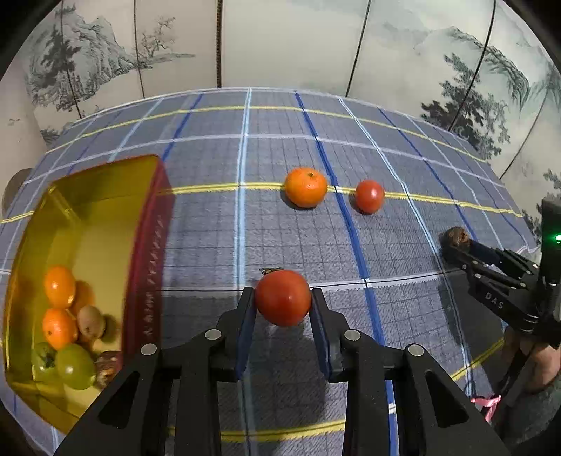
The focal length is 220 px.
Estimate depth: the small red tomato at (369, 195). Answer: 193 mm
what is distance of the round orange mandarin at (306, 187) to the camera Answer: 183 mm
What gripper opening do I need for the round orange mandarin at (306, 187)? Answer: 40 mm
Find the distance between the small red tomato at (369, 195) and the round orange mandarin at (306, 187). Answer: 64 mm
